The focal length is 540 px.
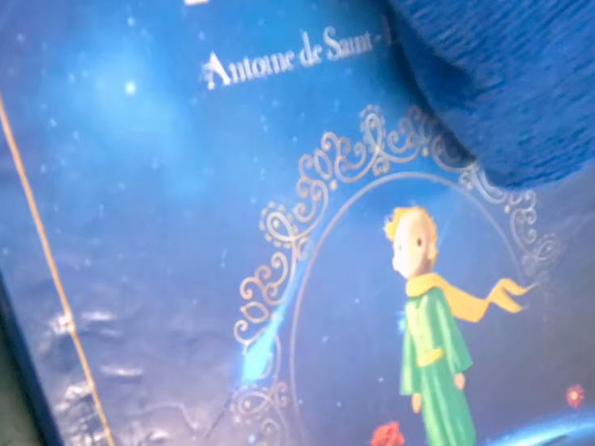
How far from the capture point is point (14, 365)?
2.93 inches

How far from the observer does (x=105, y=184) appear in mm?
84

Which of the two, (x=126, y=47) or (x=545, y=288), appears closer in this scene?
(x=126, y=47)

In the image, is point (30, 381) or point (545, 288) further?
point (545, 288)

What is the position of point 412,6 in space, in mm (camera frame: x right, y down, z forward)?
(19, -35, 113)

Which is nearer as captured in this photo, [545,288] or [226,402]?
[226,402]

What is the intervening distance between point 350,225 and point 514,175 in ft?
0.140

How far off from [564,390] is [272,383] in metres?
0.097

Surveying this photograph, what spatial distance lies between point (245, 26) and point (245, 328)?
50 mm

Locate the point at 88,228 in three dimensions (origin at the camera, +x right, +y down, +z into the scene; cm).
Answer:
(-3.3, 0.1, 8.1)

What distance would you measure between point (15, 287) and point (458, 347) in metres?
0.102

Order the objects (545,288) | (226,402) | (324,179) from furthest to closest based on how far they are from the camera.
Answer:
(545,288) > (324,179) > (226,402)

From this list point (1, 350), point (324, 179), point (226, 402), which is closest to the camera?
point (1, 350)

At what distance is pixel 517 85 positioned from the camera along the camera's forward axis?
0.394ft

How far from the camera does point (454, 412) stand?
0.133m

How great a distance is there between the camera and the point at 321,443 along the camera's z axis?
0.107 metres

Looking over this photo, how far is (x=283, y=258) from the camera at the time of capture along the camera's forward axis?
0.347 ft

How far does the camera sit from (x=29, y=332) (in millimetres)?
73

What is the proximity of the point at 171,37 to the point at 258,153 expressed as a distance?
0.079 ft

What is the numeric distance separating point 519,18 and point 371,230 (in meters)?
0.041

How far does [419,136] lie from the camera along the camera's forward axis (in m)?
0.131

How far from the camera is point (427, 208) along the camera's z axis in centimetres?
13.2

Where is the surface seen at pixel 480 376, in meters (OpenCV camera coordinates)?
(0.042, 0.036, 0.140)
